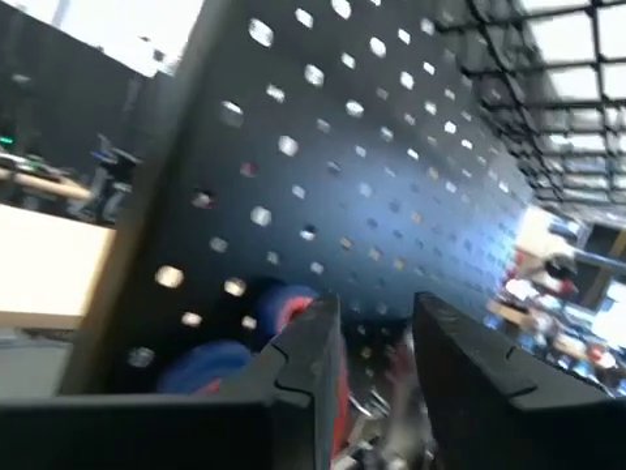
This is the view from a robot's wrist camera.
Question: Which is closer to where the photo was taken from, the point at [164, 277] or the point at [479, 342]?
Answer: point at [479, 342]

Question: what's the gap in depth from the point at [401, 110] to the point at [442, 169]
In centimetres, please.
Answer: 3.8

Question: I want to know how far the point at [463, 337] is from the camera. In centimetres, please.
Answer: 7.7

